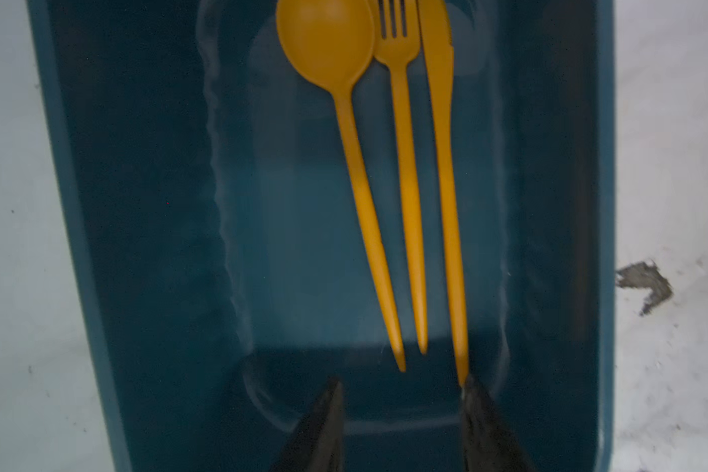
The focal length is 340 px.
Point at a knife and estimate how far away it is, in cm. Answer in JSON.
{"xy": [440, 115], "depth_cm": 15.9}
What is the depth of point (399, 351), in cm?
17.3
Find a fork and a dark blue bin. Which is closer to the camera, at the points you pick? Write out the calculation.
Fork: pixel (397, 37), depth ≈ 15.4 cm
Dark blue bin: pixel (51, 115), depth ≈ 9.7 cm
Depths: 9.7 < 15.4
Closer to the camera: dark blue bin
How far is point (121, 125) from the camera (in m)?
0.115
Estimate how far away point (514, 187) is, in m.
0.157
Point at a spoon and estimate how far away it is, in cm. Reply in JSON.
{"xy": [325, 21], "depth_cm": 14.2}
